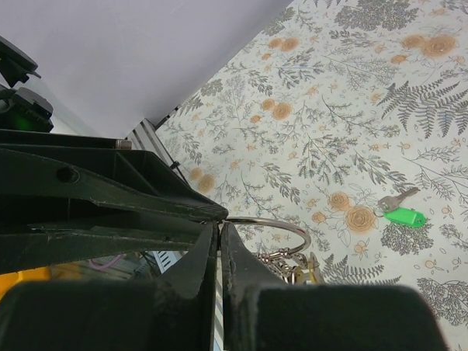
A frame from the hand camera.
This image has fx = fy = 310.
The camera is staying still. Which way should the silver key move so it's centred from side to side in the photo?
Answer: left
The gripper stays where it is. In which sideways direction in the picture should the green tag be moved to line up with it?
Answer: left
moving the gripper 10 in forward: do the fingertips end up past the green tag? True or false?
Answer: True.
